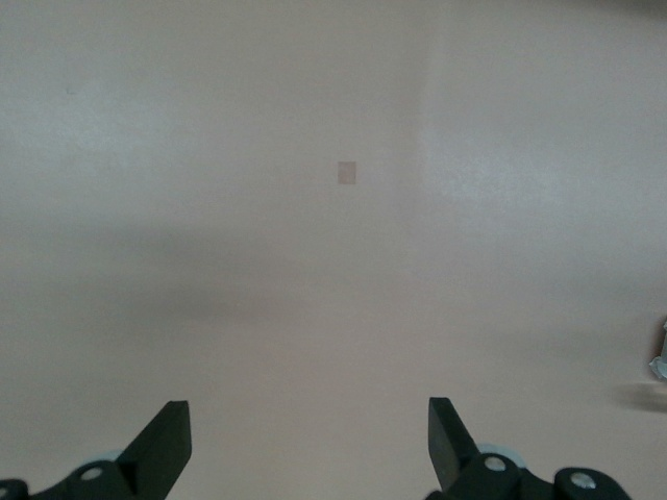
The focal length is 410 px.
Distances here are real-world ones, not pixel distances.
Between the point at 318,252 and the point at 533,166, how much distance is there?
1.016ft

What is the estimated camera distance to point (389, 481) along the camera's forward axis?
0.600 meters

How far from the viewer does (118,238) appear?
0.543m

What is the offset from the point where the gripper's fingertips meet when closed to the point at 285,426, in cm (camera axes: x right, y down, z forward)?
(-6.5, 18.8, 42.0)

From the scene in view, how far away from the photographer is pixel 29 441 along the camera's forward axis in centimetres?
58.3

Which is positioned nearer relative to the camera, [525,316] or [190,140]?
[190,140]

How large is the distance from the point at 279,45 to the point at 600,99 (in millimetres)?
424

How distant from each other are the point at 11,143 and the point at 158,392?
38.6 centimetres

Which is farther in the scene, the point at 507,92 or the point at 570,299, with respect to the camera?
the point at 570,299

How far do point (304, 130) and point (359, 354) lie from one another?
1.032ft

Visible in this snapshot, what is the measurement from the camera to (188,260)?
21.59 inches

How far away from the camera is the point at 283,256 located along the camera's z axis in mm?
549

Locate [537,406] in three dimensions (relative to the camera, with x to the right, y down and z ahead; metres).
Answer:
(0.293, 0.223, 0.586)

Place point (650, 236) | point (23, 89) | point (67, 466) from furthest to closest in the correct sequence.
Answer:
point (67, 466) > point (650, 236) > point (23, 89)

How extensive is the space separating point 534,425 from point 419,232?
0.336 m

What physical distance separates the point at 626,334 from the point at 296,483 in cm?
52.7

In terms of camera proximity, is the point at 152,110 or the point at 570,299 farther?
the point at 570,299

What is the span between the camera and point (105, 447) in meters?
0.586

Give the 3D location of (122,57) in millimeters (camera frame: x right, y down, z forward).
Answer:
(-274, -252, 511)

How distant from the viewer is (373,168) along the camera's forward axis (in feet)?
1.752

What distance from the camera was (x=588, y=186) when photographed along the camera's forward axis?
1.775 ft

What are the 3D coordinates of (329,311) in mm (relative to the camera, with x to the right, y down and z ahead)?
(-10, 80, 561)

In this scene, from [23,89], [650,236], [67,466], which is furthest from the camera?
[67,466]

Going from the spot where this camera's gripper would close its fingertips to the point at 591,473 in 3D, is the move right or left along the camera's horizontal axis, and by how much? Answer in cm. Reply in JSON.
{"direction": "right", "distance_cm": 7.2}

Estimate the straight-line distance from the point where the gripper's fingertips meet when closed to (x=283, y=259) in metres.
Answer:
0.394

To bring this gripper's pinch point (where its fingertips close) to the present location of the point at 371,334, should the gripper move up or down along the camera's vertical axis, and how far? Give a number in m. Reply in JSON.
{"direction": "down", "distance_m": 0.050}

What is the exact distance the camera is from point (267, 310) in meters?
0.560
